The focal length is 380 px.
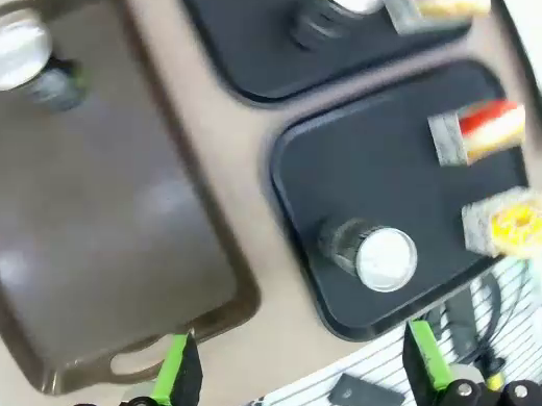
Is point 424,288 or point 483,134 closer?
point 483,134

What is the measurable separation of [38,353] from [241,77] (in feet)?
1.220

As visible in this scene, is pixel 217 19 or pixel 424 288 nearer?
pixel 217 19

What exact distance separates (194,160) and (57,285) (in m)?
0.194

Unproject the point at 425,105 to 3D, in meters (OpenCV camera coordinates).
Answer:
(0.179, -0.117, 0.407)

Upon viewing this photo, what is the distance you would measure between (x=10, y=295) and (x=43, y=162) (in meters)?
0.148

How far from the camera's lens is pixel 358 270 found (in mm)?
286

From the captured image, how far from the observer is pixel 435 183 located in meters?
0.420

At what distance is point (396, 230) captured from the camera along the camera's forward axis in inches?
11.36

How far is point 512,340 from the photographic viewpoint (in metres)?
0.682

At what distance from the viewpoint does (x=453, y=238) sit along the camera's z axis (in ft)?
1.429

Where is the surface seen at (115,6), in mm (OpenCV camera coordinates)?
(-160, -204, 329)

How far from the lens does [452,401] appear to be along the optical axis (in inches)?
3.13

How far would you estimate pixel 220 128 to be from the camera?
1.206 ft

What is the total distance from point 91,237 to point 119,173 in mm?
71

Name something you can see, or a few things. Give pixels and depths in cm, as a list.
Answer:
- Pepsi can (383,256): 28.7 cm

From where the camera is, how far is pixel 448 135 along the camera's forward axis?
38.1 centimetres
